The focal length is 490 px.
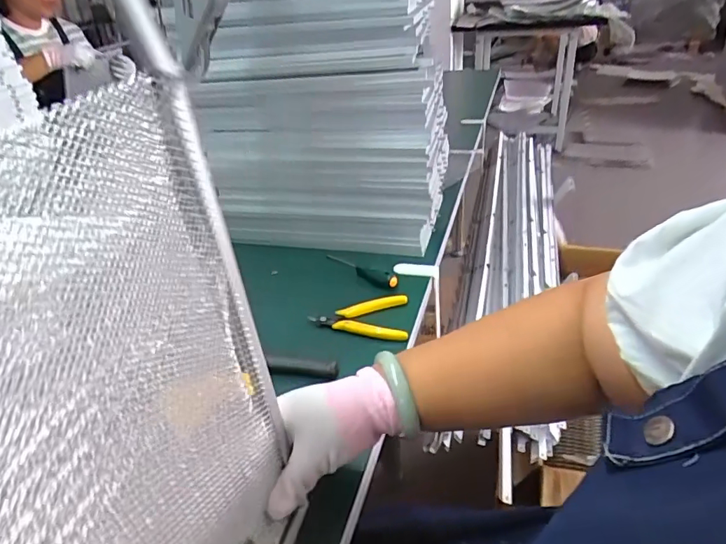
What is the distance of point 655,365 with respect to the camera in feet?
0.910

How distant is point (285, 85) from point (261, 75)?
1.72 inches

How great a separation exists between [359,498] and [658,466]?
0.266m

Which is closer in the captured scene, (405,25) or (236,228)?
(405,25)

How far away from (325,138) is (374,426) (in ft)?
1.392

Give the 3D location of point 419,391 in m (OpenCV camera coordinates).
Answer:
(0.044, 0.094, 0.388)

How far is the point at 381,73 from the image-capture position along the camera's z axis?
606 millimetres

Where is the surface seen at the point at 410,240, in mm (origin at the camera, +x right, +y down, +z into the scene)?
(69, -46, 720)

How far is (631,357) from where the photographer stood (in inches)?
11.41

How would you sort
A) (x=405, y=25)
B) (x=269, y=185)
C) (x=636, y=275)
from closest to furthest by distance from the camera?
1. (x=636, y=275)
2. (x=405, y=25)
3. (x=269, y=185)

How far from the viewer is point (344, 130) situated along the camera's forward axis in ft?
2.171

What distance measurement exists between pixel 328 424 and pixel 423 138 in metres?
0.407

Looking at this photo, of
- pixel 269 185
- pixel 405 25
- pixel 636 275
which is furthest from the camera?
pixel 269 185

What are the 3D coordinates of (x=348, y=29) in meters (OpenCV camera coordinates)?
(-0.018, -0.289, 0.588)

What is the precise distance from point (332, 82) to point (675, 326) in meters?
0.485

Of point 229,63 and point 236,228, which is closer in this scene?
point 229,63

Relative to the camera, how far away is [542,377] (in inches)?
14.86

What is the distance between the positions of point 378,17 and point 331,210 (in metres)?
0.261

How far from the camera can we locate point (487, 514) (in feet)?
1.590

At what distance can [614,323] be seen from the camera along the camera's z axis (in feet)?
0.988

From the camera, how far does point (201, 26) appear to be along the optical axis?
426mm

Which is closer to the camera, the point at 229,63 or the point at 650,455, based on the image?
the point at 650,455

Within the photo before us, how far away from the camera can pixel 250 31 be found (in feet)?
2.200
